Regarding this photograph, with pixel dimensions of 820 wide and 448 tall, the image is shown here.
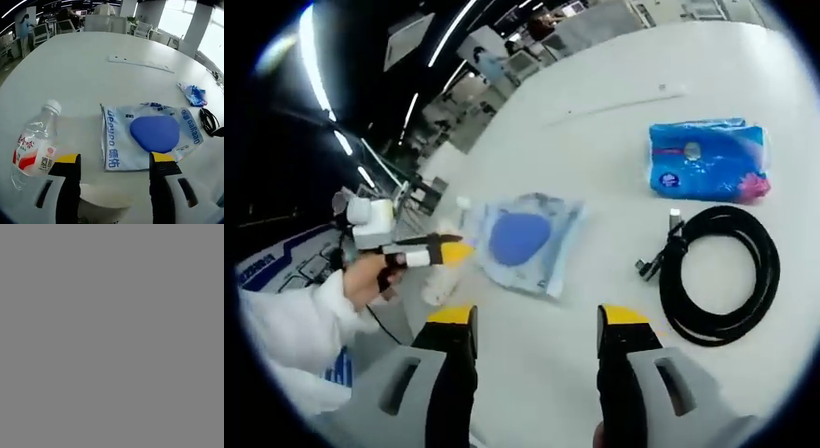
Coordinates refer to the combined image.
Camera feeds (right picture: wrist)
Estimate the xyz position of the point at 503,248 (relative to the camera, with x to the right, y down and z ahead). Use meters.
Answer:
(-0.040, 0.042, 0.266)

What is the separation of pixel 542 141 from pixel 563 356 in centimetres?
35.6

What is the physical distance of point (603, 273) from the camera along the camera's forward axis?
0.167 m

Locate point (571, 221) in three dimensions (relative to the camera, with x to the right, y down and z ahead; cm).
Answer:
(3.8, 0.3, 19.4)

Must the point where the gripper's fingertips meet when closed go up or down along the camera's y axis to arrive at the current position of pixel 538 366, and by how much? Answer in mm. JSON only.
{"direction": "down", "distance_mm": 91}

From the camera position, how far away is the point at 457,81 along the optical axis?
147.22 inches

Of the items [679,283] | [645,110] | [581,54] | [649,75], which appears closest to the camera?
[679,283]

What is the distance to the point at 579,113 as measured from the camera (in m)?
0.336

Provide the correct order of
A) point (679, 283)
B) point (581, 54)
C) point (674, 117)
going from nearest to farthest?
point (679, 283), point (674, 117), point (581, 54)

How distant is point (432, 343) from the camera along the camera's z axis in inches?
2.49

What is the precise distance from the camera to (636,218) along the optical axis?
171 mm

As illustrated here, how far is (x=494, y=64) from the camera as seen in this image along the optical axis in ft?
8.617

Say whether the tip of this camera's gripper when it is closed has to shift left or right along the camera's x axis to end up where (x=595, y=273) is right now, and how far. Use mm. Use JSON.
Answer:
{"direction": "right", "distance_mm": 47}

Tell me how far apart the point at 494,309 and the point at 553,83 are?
673mm

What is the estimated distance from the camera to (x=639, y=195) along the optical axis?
180 millimetres

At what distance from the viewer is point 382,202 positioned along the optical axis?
222 mm

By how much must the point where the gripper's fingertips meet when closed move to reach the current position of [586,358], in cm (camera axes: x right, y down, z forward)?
(3.4, 6.4, 0.6)

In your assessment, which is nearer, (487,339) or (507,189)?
(487,339)

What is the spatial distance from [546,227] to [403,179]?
671 mm

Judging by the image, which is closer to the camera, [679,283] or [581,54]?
[679,283]

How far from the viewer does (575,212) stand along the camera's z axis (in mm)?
197

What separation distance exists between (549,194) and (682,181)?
0.176 metres

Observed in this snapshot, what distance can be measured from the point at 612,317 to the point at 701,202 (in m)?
0.138

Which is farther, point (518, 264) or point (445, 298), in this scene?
point (445, 298)

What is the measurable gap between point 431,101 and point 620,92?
530.7 centimetres

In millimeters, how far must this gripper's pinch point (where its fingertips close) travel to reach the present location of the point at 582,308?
56

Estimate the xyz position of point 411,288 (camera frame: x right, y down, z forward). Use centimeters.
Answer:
(-37.2, 21.3, 49.3)
